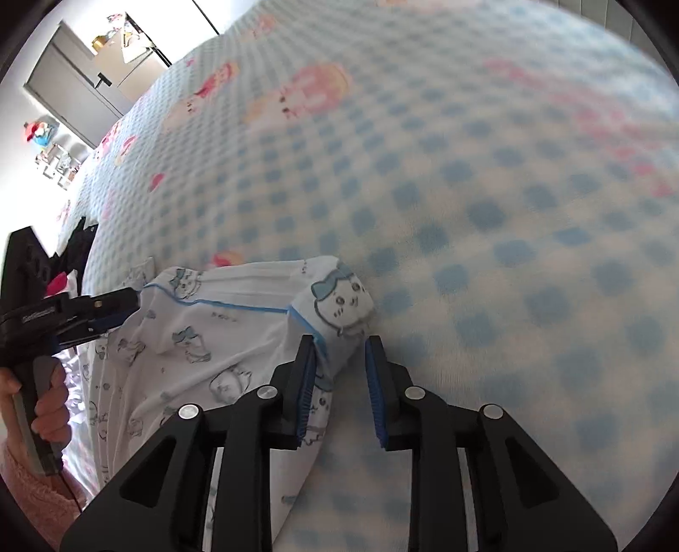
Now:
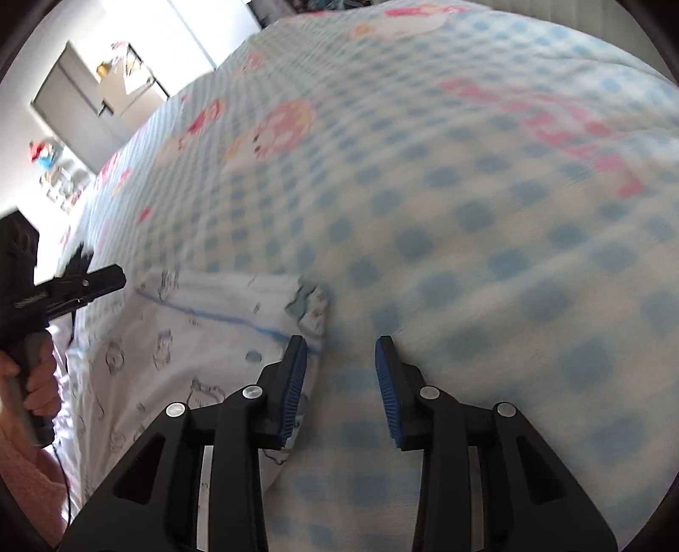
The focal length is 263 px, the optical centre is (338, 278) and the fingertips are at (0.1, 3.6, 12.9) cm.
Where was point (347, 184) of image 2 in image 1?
[403, 151]
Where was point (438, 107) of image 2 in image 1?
[485, 85]
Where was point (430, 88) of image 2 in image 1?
[475, 66]
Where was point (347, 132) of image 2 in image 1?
[391, 99]
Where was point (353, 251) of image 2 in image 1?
[416, 217]
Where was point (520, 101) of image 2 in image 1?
[563, 91]
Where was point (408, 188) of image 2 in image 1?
[471, 163]
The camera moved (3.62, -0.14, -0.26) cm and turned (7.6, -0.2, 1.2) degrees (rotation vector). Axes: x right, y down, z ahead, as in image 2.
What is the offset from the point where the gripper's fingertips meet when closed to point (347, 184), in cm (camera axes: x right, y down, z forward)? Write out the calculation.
Match in image 1: (403, 151)
Lens distortion: too large to triangulate
Depth by eye ≈ 16.7 cm
Right of the camera ≈ 0.6 cm
Down from the camera ≈ -6.2 cm
From the fingertips = (right, down, depth) − fingertips = (0.6, -6.2, 16.7) − (0.1, 3.6, 12.9) = (0.5, -9.8, 3.8) cm
Would the fingertips close on that exact spot? no
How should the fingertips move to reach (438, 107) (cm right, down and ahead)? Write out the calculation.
Match in image 1: (485, 85)
Lens distortion: too large to triangulate
Depth by eye ≈ 15.6 cm
Right of the camera ≈ 7.5 cm
Down from the camera ≈ -12.8 cm
From the fingertips = (right, down, depth) − fingertips = (7.5, -12.8, 15.6) − (0.1, 3.6, 12.9) = (7.4, -16.4, 2.7) cm
Would the fingertips close on that exact spot? no
